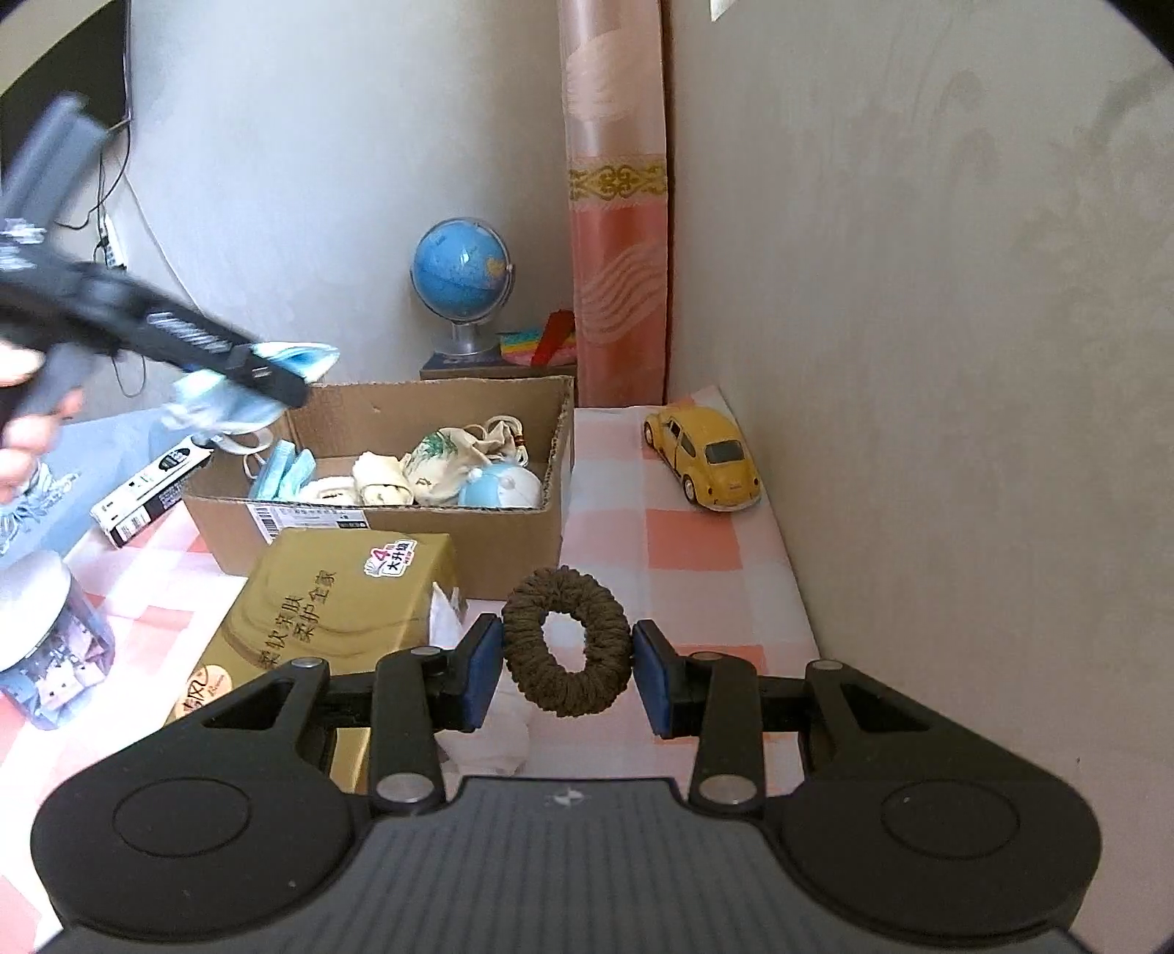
How broad is the yellow toy car near <698, 442> (inches)? Roughly is fine.
Somewhere near 2 inches.

Which one is more in the foreground, the dark brown scrunchie near <569, 591> or the yellow toy car near <698, 442>?
Should be the dark brown scrunchie.

